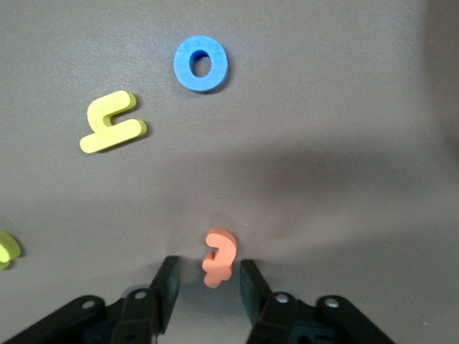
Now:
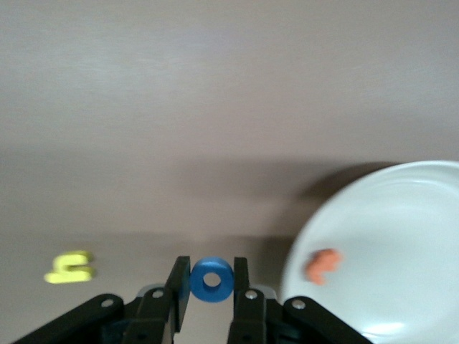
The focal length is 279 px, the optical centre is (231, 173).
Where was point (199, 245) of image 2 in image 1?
[311, 30]
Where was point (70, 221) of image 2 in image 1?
[97, 48]
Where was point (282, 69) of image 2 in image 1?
out of view
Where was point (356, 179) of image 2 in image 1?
out of view
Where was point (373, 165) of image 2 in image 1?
out of view
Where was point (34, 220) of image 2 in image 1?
[45, 62]
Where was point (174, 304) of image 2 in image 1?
on the gripper
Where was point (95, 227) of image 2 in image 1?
[135, 47]
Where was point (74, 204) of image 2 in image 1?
[96, 16]
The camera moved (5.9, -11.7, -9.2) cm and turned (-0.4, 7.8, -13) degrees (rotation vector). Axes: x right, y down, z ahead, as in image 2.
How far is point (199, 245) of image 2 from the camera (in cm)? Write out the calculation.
In image 1: (311, 30)
Lens distortion: small
Without the rotation = (311, 30) rotated by (0.4, -7.8, 13) degrees = (301, 50)
Parallax in y = 50 - 245 = -195 px
Pixels from centre = 50 - 173 = -123 px
Depth = (focal length * move down - pixels from centre * move ahead) / parallax = (279 * (-11.7) - (-123) * (-9.2)) / (-195) = (-3264.3 - 1131.6) / (-195) = -4395.9 / (-195) = 22.5 cm
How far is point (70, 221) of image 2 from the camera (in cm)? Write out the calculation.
In image 1: (97, 48)
Lens distortion: small
Without the rotation = (97, 48) rotated by (0.4, -7.8, 13) degrees = (82, 3)
Parallax in y = 3 - 221 = -218 px
Pixels from centre = 3 - 173 = -170 px
Depth = (focal length * move down - pixels from centre * move ahead) / parallax = (279 * (-11.7) - (-170) * (-9.2)) / (-218) = (-3264.3 - 1564) / (-218) = -4828.3 / (-218) = 22.1 cm
